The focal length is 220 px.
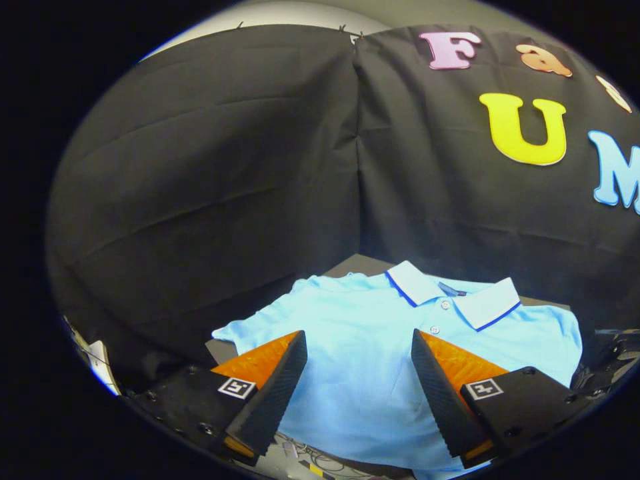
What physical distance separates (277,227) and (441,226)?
0.562 metres

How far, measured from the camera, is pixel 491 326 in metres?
0.155

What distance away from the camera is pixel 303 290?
0.881ft

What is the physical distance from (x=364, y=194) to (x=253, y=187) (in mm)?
423

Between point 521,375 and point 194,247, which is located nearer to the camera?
point 521,375

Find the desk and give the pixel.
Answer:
(360, 265)

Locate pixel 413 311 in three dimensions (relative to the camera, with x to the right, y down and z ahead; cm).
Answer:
(9.1, 8.3, 19.5)

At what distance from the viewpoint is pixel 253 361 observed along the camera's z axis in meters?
0.098

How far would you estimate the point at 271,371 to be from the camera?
88 millimetres

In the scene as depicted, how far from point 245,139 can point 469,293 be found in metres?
0.688

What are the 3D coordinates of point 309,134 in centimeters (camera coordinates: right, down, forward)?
(-5.5, -40.4, 65.5)

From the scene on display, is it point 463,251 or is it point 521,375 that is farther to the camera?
point 463,251

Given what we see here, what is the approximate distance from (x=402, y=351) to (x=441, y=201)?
0.675 metres

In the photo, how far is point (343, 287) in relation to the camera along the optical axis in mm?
268

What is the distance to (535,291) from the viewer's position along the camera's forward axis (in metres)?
0.463

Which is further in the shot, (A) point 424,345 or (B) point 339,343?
(B) point 339,343

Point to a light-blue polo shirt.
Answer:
(360,320)

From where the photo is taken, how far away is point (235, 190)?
1.945ft

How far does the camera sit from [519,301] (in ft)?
0.532
